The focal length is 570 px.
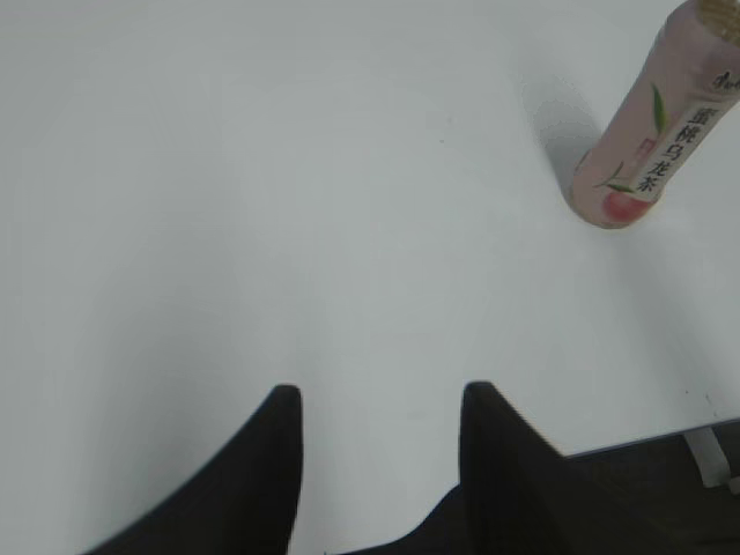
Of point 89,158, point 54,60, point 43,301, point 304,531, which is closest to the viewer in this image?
point 304,531

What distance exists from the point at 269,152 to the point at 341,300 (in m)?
0.15

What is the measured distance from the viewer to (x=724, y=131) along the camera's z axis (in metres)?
0.52

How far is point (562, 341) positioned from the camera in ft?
1.29

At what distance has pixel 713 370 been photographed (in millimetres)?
392

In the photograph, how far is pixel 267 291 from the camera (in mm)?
398

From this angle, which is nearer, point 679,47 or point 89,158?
point 679,47

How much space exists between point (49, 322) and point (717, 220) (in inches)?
19.87

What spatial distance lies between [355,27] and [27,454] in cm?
44.6

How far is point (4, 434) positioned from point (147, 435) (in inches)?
3.30

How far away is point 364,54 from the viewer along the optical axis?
53.6cm

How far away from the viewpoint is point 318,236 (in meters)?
0.42

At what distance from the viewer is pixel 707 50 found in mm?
315

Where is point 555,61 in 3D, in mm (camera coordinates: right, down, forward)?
(180, -191, 556)

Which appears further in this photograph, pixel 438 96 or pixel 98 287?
pixel 438 96

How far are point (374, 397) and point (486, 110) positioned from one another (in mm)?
282

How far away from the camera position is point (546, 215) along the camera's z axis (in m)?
0.45

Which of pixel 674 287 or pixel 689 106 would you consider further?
pixel 674 287

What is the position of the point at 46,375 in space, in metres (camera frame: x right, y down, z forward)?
(-0.202, 0.073, 0.360)

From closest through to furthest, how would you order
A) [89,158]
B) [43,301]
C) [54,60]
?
[43,301] → [89,158] → [54,60]

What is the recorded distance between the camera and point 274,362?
0.37 meters

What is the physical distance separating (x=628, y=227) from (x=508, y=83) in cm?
17.6

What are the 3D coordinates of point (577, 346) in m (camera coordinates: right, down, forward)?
(0.143, 0.061, 0.393)
